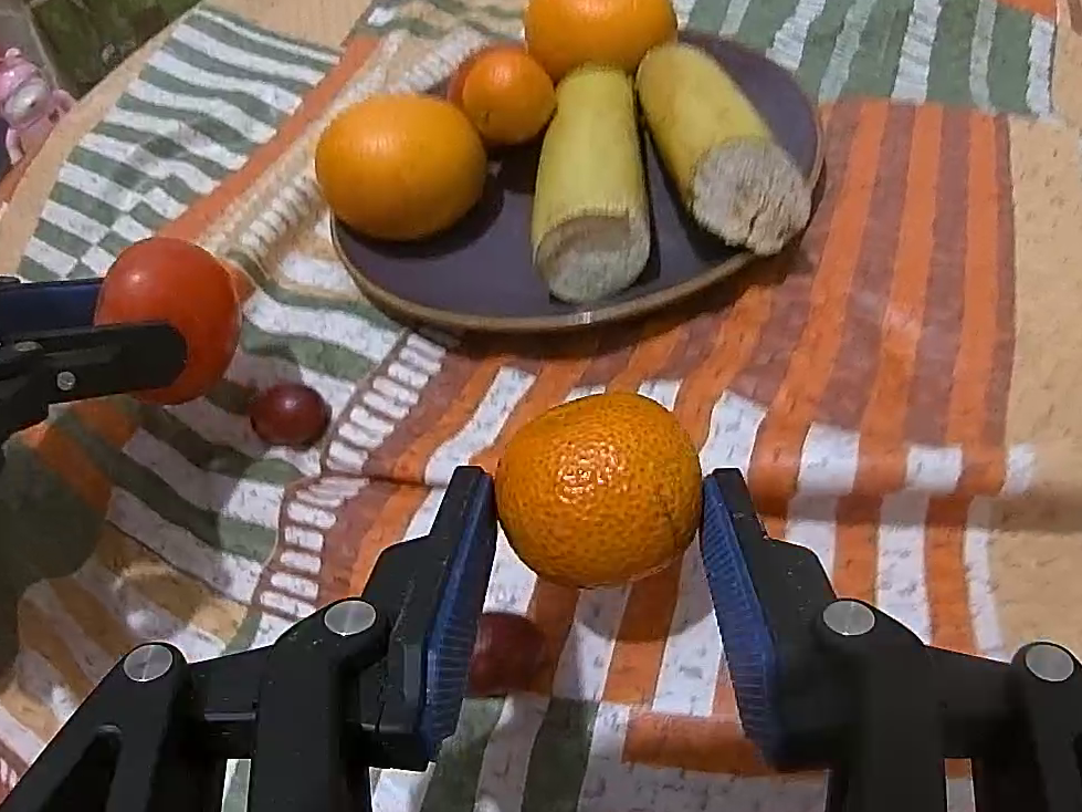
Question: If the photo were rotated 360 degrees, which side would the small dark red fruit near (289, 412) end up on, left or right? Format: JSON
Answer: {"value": "left"}

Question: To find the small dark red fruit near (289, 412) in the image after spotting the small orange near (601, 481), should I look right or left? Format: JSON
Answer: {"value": "left"}

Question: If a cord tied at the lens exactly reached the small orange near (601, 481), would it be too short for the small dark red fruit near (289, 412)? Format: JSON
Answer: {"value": "yes"}

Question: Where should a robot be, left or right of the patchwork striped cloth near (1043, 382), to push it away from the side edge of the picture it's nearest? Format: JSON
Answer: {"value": "right"}

